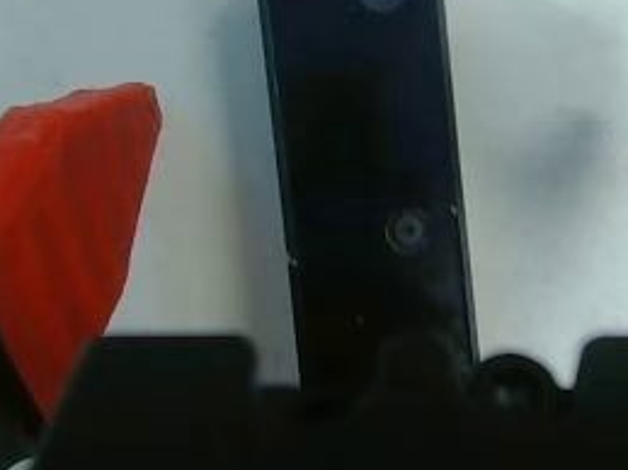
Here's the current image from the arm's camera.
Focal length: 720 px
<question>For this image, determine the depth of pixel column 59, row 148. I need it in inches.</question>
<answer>3.6 inches from the camera.</answer>
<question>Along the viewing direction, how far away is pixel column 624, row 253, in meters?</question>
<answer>It's about 0.121 meters away.</answer>
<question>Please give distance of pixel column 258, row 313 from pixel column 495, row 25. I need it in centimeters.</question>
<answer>Roughly 6.3 centimeters.</answer>
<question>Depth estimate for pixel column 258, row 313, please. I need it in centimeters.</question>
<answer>12.6 centimeters, roughly.</answer>
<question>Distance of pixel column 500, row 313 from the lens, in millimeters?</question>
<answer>Around 124 millimeters.</answer>
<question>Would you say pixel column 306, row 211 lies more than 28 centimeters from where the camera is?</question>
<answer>No</answer>
